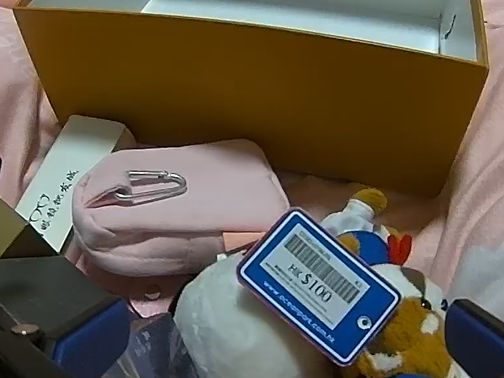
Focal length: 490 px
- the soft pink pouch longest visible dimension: 4.7in
